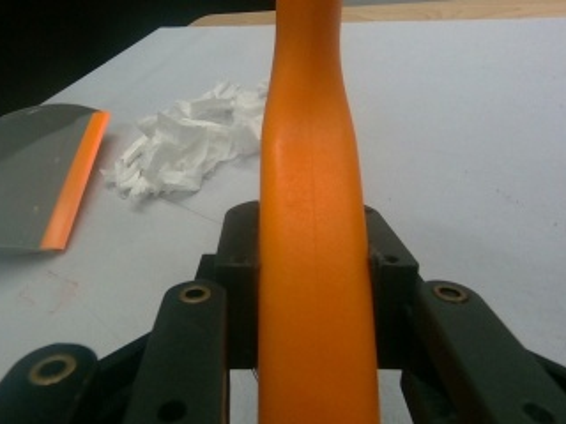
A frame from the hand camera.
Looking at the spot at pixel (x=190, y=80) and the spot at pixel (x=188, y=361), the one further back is the spot at pixel (x=190, y=80).
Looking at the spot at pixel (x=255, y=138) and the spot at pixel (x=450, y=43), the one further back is the spot at pixel (x=450, y=43).
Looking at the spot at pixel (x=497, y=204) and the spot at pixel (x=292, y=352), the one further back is the spot at pixel (x=497, y=204).
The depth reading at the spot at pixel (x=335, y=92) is 9.4 cm.
